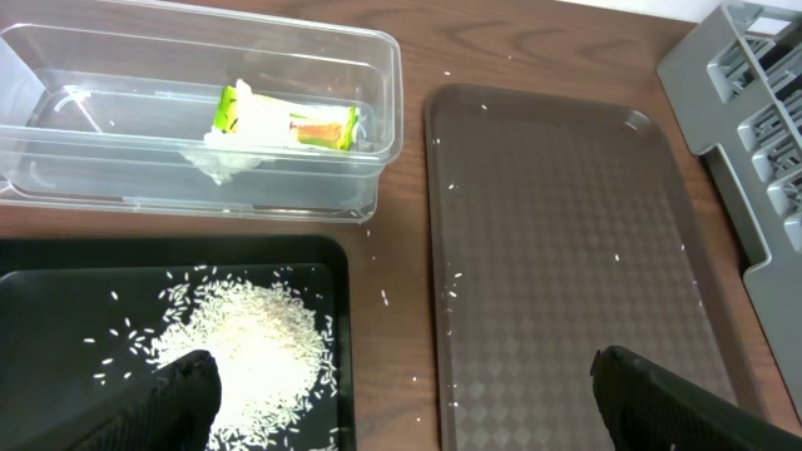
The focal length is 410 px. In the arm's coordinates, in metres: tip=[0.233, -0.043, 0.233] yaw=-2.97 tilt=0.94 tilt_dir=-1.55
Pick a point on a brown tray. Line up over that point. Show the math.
Brown tray: pixel (567, 238)
Spot straight below the gripper: (335, 411)
Offset right in the picture ≈ 0.219 m
Offset up in the picture ≈ 0.164 m
Picture right, in the arm's axes = (cos(yaw), sin(yaw)) = (cos(-2.97), sin(-2.97)) = (-0.985, -0.171)
Picture up, in the arm's axes = (-sin(yaw), cos(yaw)) = (0.171, -0.985)
Move = offset right * picture right + offset up * picture up = 0.219 * (-0.985, -0.171) + 0.164 * (0.171, -0.985) = (-0.188, -0.199) m
Target = tip + move = (0.233, -0.043) + (-0.188, -0.199) = (0.045, -0.242) m
Length of the move = sqrt((-0.188)^2 + (-0.199)^2) = 0.274 m
Lined up already (within 0.02 m)? 0.274 >= 0.02, so no
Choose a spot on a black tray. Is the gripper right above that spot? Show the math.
Black tray: pixel (63, 274)
Spot straight below the gripper: (335, 411)
Offset right in the picture ≈ -0.218 m
Offset up in the picture ≈ 0.091 m
Picture right, in the arm's axes = (cos(yaw), sin(yaw)) = (cos(-2.97), sin(-2.97)) = (-0.985, -0.171)
Picture up, in the arm's axes = (-sin(yaw), cos(yaw)) = (0.171, -0.985)
Move = offset right * picture right + offset up * picture up = -0.218 * (-0.985, -0.171) + 0.091 * (0.171, -0.985) = (0.230, -0.052) m
Target = tip + move = (0.233, -0.043) + (0.230, -0.052) = (0.463, -0.095) m
Length of the move = sqrt(0.230^2 + (-0.052)^2) = 0.236 m
Lined up (within 0.02 m)? 0.236 >= 0.02, so no
